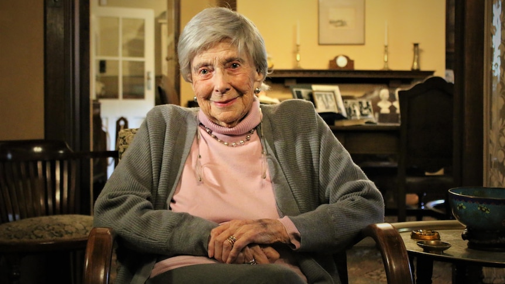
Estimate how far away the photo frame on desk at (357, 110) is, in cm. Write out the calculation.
Opposite edges: (345, 108), (373, 109)
Actual span ≈ 23.1 cm
Span in pixels = sqrt((373 - 345)^2 + (109 - 108)^2) = 28 px
Focal length ≈ 560 px
Depth = focal length * actual span / span in pixels = 560 * 23.1 / 28 = 462.0 cm
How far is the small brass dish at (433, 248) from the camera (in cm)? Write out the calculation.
Opposite edges: (416, 242), (450, 247)
Actual span ≈ 8.6 cm
Span in pixels = sqrt((450 - 416)^2 + (247 - 242)^2) = 34 px
Depth = focal length * actual span / span in pixels = 560 * 8.6 / 34 = 141.6 cm
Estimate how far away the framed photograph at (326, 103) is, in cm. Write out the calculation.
Opposite edges: (315, 108), (340, 108)
Actual span ≈ 19.8 cm
Span in pixels = 340 - 315 = 25 px
Depth = focal length * actual span / span in pixels = 560 * 19.8 / 25 = 443.5 cm
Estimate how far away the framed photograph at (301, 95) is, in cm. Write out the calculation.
Opposite edges: (291, 92), (312, 95)
Actual span ≈ 17.1 cm
Span in pixels = sqrt((312 - 291)^2 + (95 - 92)^2) = 21 px
Depth = focal length * actual span / span in pixels = 560 * 17.1 / 21 = 456.0 cm
